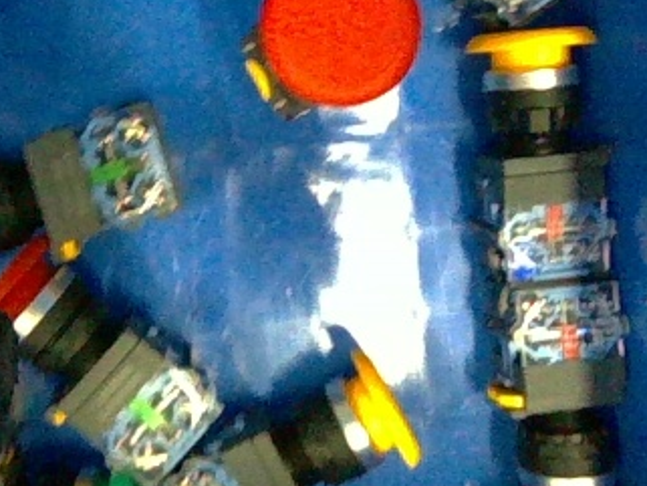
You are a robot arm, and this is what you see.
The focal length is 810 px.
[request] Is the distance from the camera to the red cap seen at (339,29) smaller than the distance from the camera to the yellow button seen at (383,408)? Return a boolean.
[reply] True
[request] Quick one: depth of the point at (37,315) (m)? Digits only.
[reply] 0.219
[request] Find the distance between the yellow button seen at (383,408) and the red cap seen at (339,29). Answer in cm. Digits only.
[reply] 10.9
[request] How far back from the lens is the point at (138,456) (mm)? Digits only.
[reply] 230
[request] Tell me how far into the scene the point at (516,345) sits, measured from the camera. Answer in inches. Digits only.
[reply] 9.7
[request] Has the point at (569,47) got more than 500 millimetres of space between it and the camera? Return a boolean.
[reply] False
